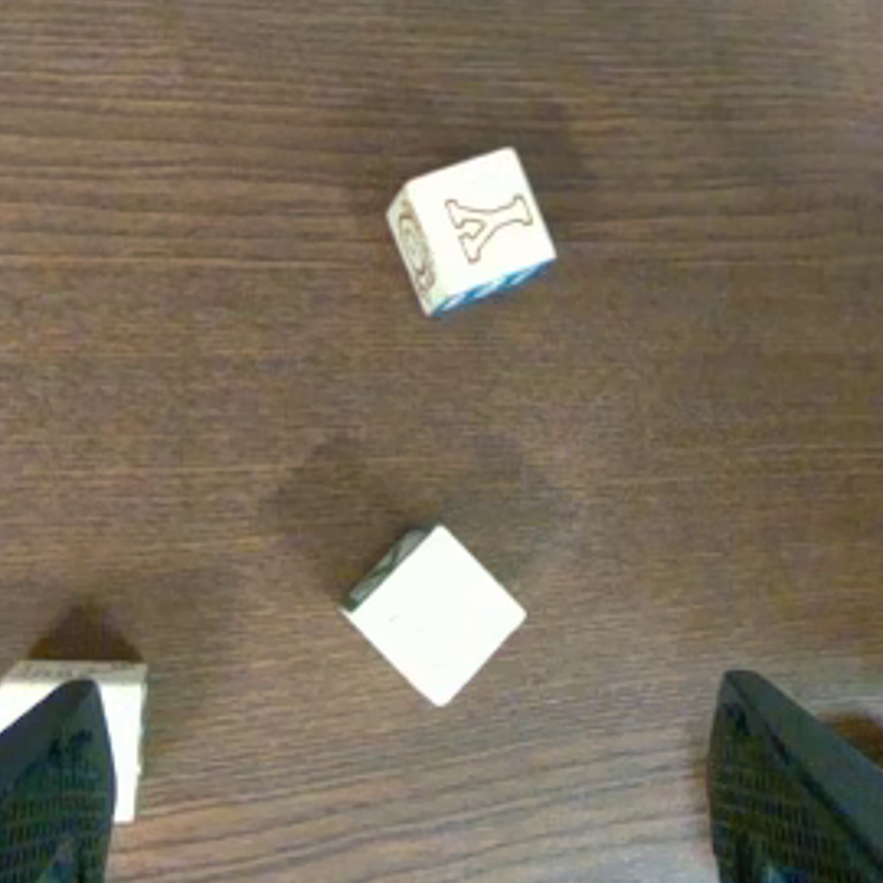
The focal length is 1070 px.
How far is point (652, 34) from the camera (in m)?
0.315
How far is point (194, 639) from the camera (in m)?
0.265
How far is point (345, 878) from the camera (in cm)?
26.3
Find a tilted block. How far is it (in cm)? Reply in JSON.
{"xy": [433, 609], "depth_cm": 24.7}
